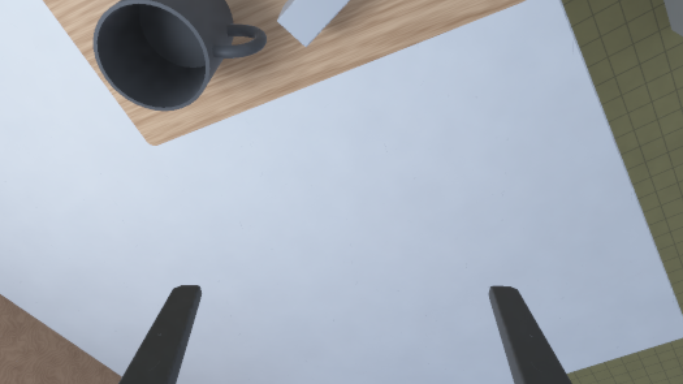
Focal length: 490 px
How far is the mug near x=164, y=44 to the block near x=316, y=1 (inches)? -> ~6.2 in
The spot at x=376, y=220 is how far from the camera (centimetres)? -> ~56.4 cm
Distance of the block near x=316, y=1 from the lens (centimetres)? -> ~37.8 cm
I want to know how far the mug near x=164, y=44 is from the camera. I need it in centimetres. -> ~44.7 cm
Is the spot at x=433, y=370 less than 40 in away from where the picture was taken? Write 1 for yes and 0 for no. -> 1
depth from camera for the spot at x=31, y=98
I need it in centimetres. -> ~48.7 cm
